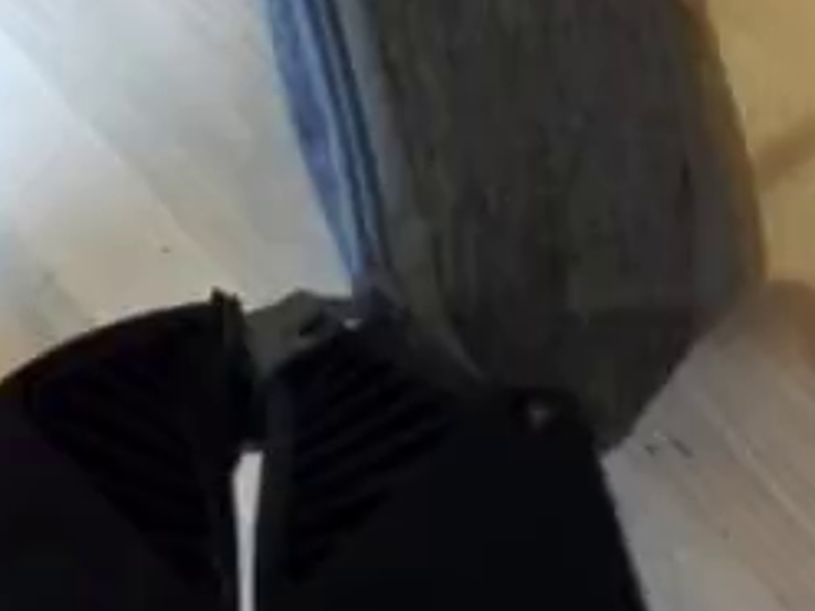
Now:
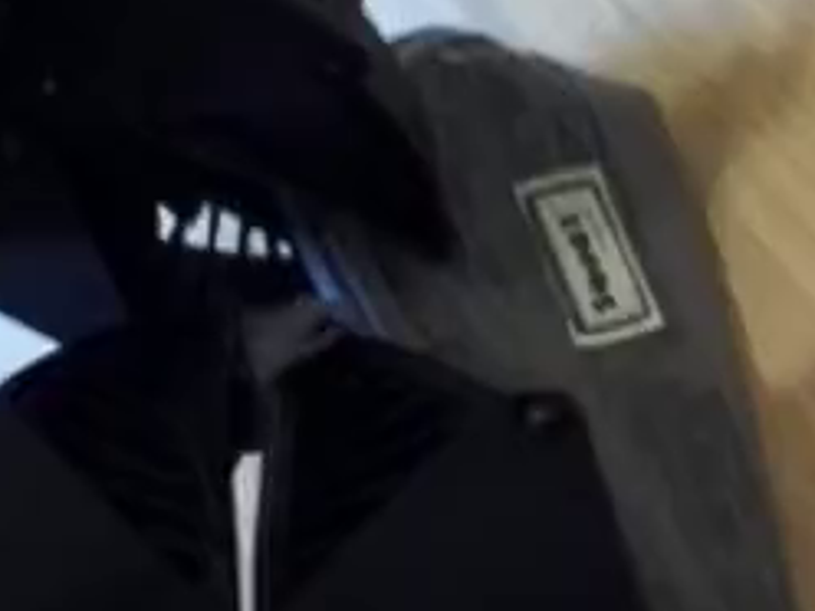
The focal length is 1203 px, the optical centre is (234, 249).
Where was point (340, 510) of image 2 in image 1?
on the gripper
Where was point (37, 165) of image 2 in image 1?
out of view
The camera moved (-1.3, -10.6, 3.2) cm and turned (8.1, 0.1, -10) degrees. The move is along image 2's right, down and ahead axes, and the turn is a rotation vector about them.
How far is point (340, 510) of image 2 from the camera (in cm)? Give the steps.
Same point in image 1: it moves with the camera, so can't triangulate
Estimated depth ≈ 13.5 cm
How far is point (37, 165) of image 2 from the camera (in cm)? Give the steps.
Same point in image 1: out of view, so can't triangulate
Estimated depth ≈ 19.9 cm
